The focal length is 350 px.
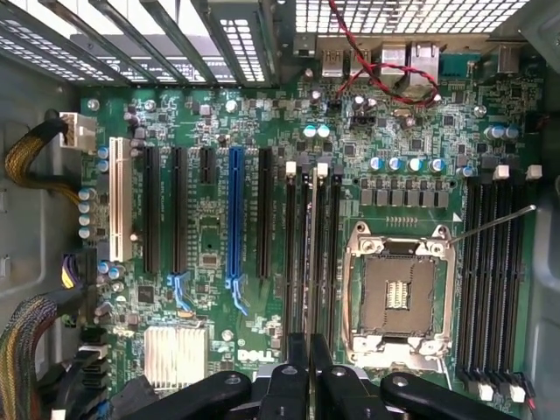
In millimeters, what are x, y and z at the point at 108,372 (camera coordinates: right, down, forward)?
(-130, 121, 260)

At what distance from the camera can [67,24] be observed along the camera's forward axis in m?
0.156

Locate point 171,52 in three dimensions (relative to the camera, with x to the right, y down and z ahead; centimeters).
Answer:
(-5.9, -8.9, 18.8)

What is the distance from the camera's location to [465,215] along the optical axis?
240 mm

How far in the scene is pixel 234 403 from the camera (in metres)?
0.089

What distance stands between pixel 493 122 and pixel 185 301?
252 millimetres

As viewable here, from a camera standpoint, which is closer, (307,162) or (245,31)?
(245,31)

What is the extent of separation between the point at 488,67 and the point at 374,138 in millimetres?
82

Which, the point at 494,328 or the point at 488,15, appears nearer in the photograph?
the point at 488,15

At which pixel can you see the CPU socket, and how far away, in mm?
(397,293), 245 mm

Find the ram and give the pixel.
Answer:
(311, 262)

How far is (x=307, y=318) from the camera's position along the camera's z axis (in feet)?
0.812

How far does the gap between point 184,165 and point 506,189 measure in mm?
222

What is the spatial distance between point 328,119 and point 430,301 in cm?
14.8

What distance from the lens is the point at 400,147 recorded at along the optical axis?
0.239m

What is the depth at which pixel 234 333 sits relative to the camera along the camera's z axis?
0.254 meters

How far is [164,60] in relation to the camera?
200 mm

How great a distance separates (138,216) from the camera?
251 millimetres

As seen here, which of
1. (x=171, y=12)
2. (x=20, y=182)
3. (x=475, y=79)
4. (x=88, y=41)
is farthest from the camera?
(x=475, y=79)
